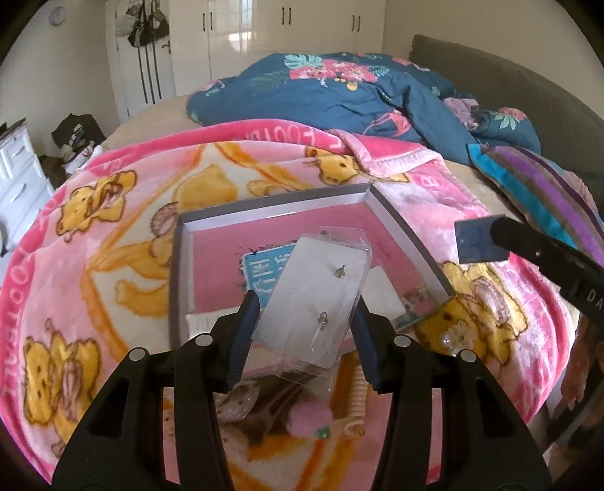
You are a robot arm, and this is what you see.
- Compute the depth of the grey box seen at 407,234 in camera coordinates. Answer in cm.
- 30.0 cm
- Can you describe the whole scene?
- A black gripper holds a clear packet with a white card and small metallic pieces over an open grey-edged box. The box sits on a pink blanket with yellow bears, spread on a bed. Behind it are a dark blue floral duvet, a striped pillow and white wardrobes.
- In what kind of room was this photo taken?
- A bedroom
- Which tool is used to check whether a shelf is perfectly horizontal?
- A spirit level
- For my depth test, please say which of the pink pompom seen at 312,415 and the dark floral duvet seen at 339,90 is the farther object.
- the dark floral duvet
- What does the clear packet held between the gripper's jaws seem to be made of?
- It seems to be made of thin, transparent plastic.
